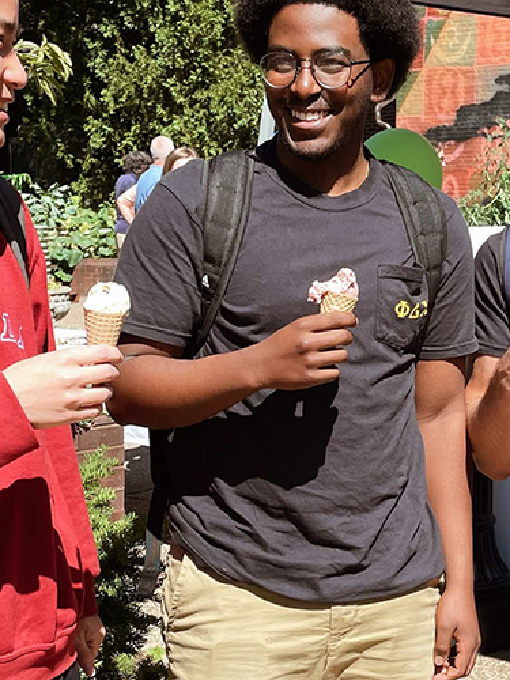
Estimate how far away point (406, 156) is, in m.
5.160
